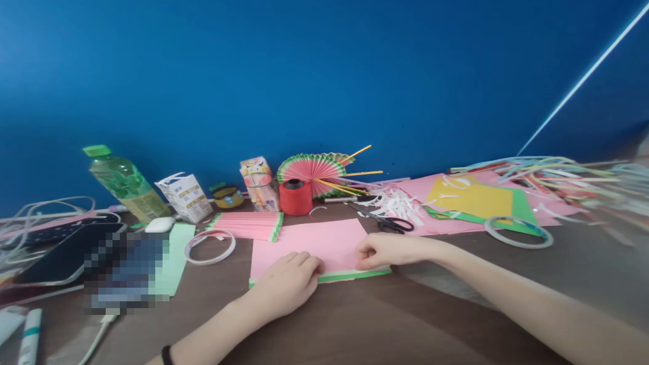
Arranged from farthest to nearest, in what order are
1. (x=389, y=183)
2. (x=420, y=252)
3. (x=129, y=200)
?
(x=389, y=183) → (x=129, y=200) → (x=420, y=252)

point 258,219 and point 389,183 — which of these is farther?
point 389,183

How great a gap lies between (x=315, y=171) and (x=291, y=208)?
4.46 inches

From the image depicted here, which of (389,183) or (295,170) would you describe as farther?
(389,183)

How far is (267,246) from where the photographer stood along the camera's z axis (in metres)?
0.330

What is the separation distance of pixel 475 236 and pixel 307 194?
31.8 centimetres

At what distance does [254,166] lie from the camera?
0.421 meters

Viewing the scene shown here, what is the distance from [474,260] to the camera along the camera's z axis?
234mm

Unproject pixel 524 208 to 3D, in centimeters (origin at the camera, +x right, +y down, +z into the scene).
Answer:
(40.0, 7.4, 45.2)

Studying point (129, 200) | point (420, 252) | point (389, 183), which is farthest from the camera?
point (389, 183)

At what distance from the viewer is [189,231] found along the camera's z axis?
13.79 inches

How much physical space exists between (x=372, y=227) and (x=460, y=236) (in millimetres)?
150

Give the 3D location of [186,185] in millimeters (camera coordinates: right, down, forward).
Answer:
(-256, 5, 338)

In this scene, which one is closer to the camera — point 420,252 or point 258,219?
point 420,252

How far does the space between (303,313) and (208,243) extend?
222 mm

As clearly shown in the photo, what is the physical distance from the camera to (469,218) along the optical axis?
0.419 metres

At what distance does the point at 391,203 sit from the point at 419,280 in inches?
8.34

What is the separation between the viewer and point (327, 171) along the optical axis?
1.347ft

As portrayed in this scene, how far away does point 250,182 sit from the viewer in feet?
1.380

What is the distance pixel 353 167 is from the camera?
1.439 m

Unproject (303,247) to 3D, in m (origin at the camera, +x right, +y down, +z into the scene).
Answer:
(-0.037, 0.152, 0.333)

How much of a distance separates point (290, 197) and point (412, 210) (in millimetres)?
260

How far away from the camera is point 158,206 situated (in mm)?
373
